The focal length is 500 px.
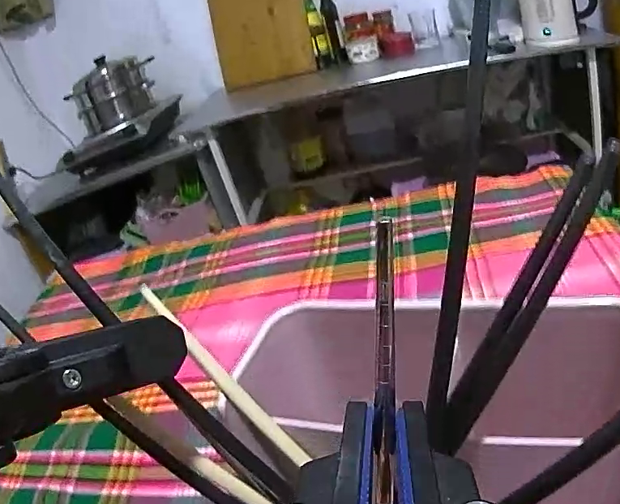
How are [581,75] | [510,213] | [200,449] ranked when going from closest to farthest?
[200,449]
[510,213]
[581,75]

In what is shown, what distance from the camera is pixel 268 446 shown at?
180 millimetres

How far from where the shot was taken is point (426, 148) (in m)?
1.507

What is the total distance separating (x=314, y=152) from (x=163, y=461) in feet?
4.785

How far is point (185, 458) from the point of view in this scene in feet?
0.509

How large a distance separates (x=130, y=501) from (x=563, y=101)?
1.563 metres

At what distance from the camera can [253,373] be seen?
19.0cm

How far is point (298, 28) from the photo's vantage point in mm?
1435

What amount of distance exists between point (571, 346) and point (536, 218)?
33.1cm

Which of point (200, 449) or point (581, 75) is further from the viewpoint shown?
point (581, 75)

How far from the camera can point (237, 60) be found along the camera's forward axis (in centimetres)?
153.3

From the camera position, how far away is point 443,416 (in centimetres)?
13.4

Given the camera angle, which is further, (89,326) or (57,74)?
(57,74)

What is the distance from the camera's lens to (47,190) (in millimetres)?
1443

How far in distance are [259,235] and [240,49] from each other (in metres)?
1.123

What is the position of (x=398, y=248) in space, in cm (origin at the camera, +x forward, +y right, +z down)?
(48.9, 8.7, -0.3)

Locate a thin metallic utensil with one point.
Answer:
(385, 308)

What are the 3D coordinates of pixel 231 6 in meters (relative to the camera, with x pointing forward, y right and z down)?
(1.453, -0.270, -0.784)

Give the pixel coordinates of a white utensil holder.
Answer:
(472, 312)
